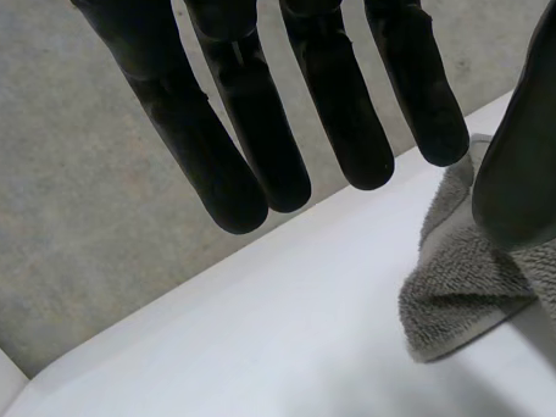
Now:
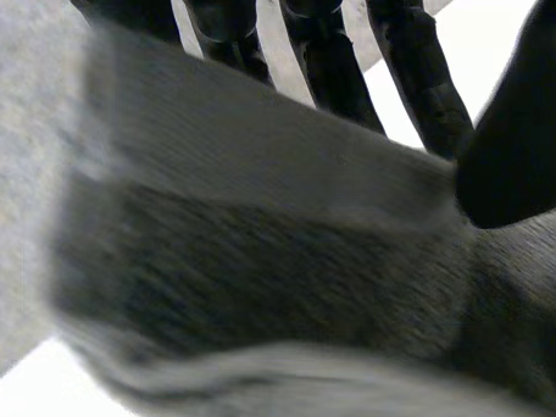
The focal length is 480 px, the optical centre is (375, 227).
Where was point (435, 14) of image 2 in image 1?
hidden
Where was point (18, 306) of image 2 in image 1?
[133, 272]
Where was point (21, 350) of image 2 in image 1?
[126, 310]
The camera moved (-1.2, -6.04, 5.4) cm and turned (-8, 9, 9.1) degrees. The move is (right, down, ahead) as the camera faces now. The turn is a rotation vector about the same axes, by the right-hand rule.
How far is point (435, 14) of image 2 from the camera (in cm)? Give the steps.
Match in image 1: hidden, so can't triangulate
Depth ≈ 73.8 cm
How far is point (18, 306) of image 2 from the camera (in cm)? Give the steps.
Match in image 1: (133, 272)
Lens distortion: small
Without the rotation = (133, 272) rotated by (8, -9, -9.1) degrees = (39, 253)
Disparity in y = 253 - 306 = -53 px
Pixels from centre = 253 - 227 = 26 px
Depth = (focal length × move down - pixels from centre × move ahead) / disparity = (480 × (-6.04) - 26 × 5.4) / (-53) = (-2899.2 - 140.4) / (-53) = -3039.6 / (-53) = 57.4 cm
